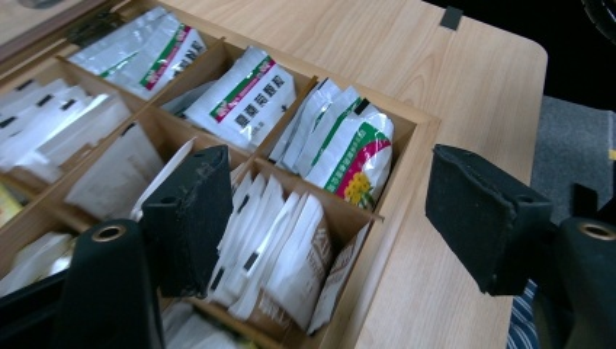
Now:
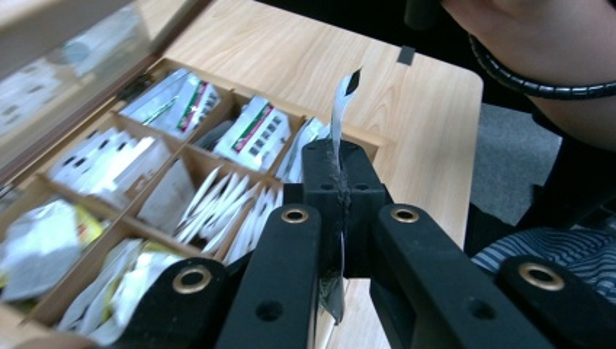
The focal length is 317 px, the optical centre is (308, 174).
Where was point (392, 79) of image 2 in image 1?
[433, 45]
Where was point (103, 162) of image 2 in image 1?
[38, 123]
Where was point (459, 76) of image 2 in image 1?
[518, 46]
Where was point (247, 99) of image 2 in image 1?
[241, 51]
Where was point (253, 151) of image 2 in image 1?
[241, 121]
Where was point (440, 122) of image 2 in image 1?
[492, 102]
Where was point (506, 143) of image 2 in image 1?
[546, 136]
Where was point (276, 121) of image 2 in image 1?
[277, 82]
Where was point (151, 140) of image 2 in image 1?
[103, 97]
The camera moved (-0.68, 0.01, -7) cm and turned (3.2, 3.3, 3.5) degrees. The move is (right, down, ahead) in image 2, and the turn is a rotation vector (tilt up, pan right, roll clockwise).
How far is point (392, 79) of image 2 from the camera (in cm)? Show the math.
Match in image 1: (433, 45)
Lens distortion: small
Without the rotation = (433, 45) rotated by (-3.2, -3.3, -3.5) degrees = (403, 61)
Parallax in y = 61 - 79 = -18 px
Pixels from centre = 61 - 174 = -113 px
Depth = (focal length * move down - pixels from centre * move ahead) / parallax = (317 * 0.01 - (-113) * (-7)) / (-18) = (3.17 - 791) / (-18) = -787.83 / (-18) = 43.8 cm
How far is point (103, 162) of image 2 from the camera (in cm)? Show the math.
Match in image 1: (38, 123)
Lens distortion: small
Without the rotation = (38, 123) rotated by (-3.2, -3.3, -3.5) degrees = (4, 157)
Parallax in x = 4 - 103 = -99 px
Pixels from centre = 4 - 308 = -304 px
Depth = (focal length * move right - pixels from centre * move ahead) / parallax = (317 * (-0.68) - (-304) * (-7)) / (-99) = (-215.56 - 2128) / (-99) = -2343.56 / (-99) = 23.7 cm
